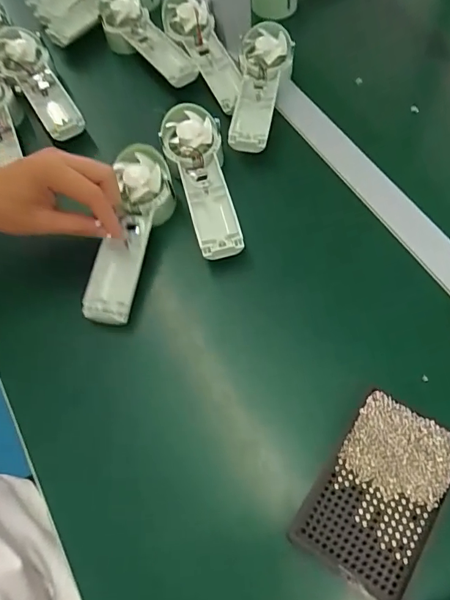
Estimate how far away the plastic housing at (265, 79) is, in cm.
53.1
